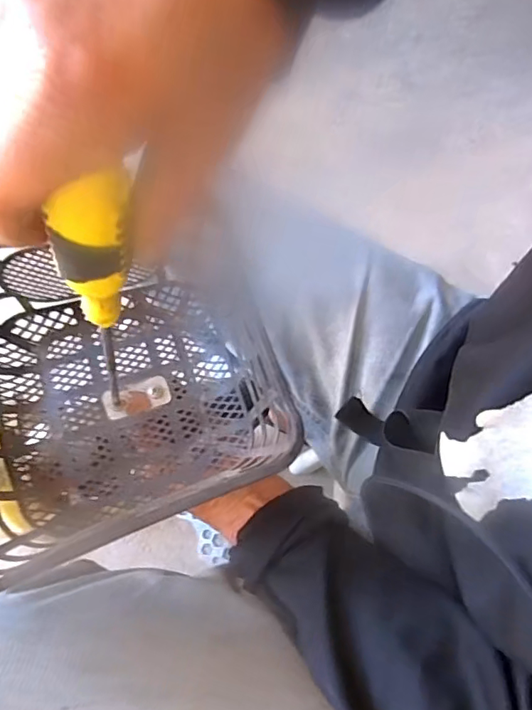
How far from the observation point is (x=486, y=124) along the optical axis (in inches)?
44.76

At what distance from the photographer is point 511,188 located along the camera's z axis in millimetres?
1048

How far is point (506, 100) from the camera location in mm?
1163

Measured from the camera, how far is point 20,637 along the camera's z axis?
28.9 centimetres

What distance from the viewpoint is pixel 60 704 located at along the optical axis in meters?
0.273

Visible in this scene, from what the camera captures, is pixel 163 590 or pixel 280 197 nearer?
pixel 163 590

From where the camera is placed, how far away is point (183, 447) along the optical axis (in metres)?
0.385

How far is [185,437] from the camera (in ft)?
1.270

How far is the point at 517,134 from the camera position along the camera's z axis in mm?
1122

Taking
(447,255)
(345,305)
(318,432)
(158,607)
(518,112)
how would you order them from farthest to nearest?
(518,112), (447,255), (318,432), (345,305), (158,607)

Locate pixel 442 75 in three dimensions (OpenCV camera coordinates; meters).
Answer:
(0.414, -0.655, 1.196)

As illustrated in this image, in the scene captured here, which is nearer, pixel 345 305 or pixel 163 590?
pixel 163 590

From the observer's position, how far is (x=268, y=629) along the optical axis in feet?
1.088

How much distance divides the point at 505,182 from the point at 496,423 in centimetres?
97.7

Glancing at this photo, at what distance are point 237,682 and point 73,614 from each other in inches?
4.16

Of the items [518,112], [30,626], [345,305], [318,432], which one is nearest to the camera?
[30,626]

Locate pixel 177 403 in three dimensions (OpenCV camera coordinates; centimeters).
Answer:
(-6.8, 3.7, 39.3)

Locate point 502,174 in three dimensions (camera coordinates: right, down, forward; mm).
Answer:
(494, -376, 1065)

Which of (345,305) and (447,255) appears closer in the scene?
(345,305)

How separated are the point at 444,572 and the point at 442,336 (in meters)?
0.181

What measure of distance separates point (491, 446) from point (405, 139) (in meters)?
1.023

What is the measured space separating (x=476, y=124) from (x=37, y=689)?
1256mm

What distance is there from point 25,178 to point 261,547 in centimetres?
30.6
